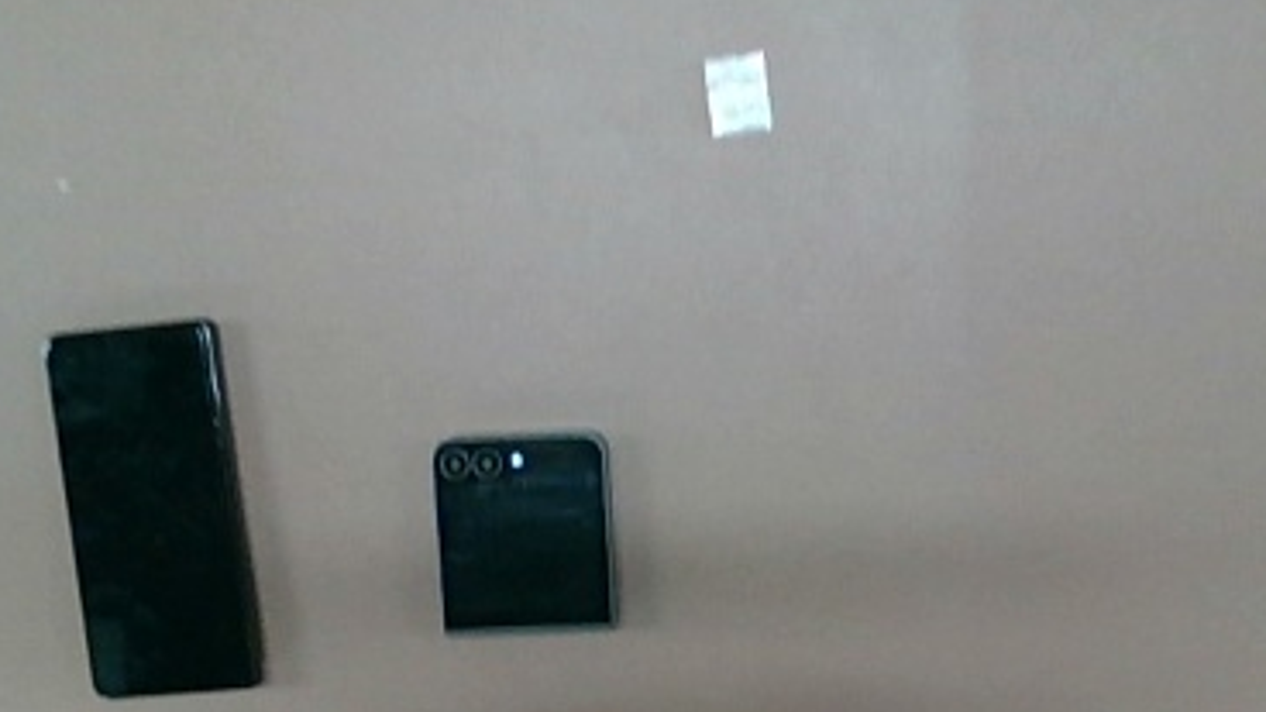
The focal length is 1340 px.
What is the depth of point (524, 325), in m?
0.550
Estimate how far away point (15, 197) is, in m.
0.549
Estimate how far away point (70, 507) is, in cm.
55.9
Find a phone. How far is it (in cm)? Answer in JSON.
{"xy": [139, 393], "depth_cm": 55.0}
